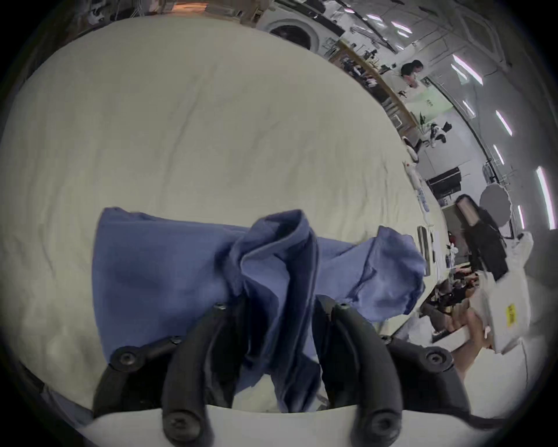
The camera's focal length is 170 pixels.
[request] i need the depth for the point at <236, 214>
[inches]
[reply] 5.9 in
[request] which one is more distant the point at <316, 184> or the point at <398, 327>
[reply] the point at <398, 327>
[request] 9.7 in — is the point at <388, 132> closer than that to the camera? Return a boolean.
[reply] false
